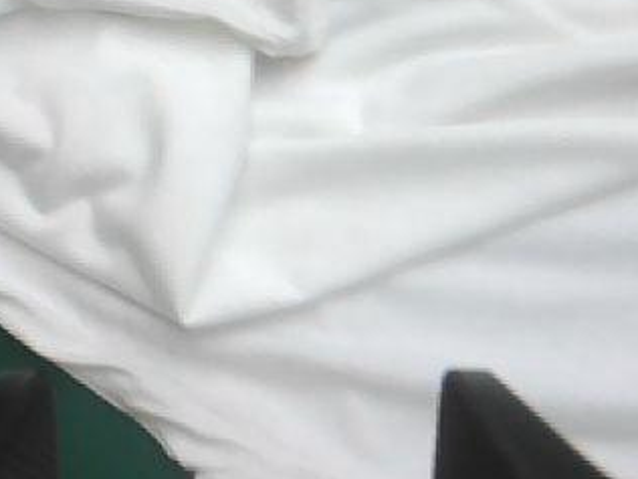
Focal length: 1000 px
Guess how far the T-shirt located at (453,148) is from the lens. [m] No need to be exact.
Depth: 0.38 m.

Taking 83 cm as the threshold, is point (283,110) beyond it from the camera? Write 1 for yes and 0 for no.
0

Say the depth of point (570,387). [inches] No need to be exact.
14 in or so.

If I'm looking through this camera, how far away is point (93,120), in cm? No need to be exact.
Roughly 38 cm from the viewpoint.

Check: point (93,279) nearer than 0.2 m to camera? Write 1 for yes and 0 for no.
0

